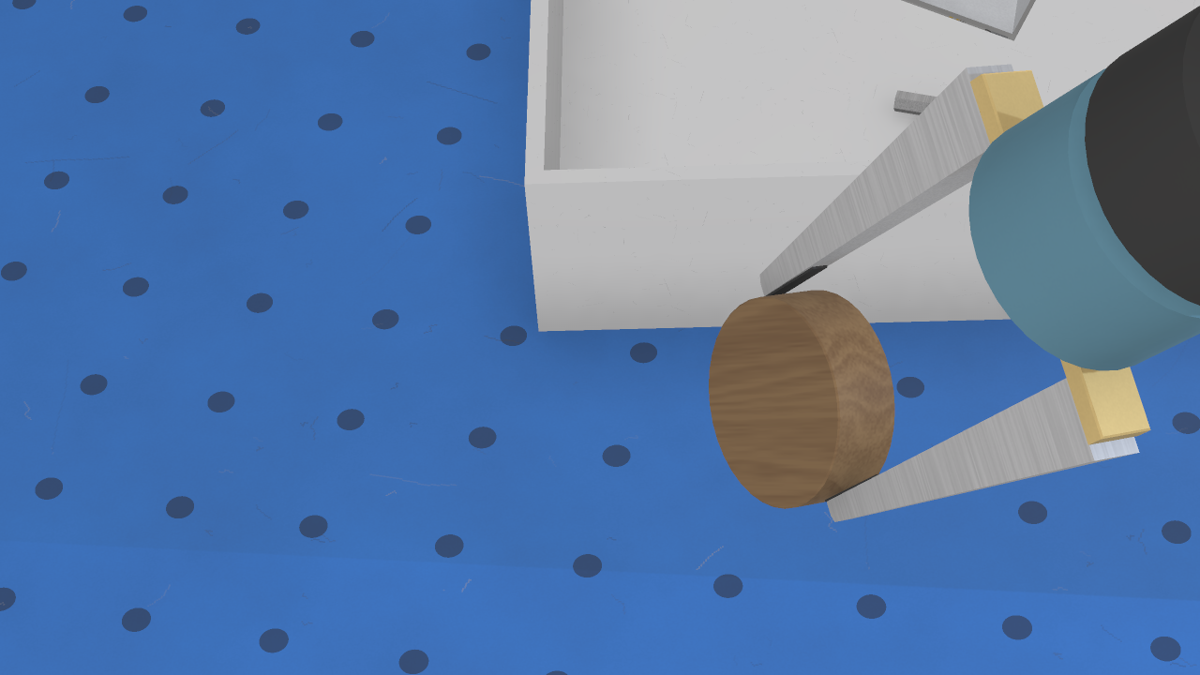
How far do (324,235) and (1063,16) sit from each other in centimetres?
30.1

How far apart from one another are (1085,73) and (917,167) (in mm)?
331

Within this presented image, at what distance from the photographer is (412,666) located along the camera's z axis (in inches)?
34.81

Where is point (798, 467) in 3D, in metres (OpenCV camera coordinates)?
(0.057, 0.037, 0.787)

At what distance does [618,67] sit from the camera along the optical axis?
3.477ft

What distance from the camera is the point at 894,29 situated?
3.500ft

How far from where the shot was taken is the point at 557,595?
2.952 feet

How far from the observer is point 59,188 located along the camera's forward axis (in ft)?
3.395

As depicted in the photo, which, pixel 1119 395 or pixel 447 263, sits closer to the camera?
pixel 1119 395

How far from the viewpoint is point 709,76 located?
3.459 ft

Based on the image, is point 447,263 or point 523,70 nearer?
point 447,263

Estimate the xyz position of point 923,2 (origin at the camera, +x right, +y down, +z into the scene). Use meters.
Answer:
(0.118, -0.122, 0.998)

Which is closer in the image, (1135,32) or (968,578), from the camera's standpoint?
(968,578)

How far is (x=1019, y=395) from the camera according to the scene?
0.947 m

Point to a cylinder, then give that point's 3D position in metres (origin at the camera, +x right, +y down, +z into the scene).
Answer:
[801,397], at (0.057, 0.017, 0.782)

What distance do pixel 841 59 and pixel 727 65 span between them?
0.044 metres

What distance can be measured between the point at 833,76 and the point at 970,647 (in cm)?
26.5

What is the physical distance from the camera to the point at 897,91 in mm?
1034
